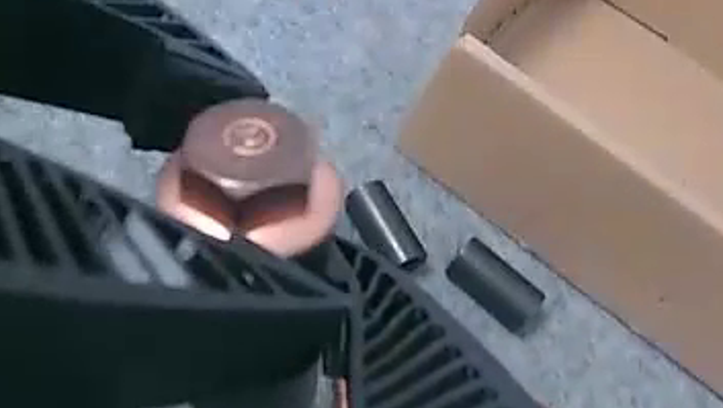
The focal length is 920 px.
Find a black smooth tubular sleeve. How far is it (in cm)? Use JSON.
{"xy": [480, 273], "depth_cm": 34.0}
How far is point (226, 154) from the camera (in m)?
0.115
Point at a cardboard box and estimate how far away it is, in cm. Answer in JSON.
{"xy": [699, 140], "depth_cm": 44.4}
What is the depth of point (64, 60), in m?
0.127
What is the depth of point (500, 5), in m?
0.412
